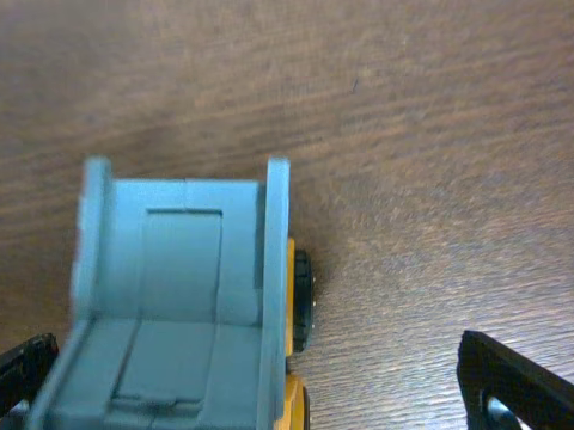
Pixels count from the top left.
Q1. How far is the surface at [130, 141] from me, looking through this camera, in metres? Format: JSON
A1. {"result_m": 0.154}

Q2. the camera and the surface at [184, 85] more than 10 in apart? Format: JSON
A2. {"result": false}

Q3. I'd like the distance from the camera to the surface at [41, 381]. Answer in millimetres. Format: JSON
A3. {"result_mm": 79}

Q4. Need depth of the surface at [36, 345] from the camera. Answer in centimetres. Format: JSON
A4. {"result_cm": 8.0}

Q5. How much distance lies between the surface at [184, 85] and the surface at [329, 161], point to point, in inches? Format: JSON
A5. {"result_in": 2.7}

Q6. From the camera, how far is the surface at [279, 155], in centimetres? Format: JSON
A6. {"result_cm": 15.4}

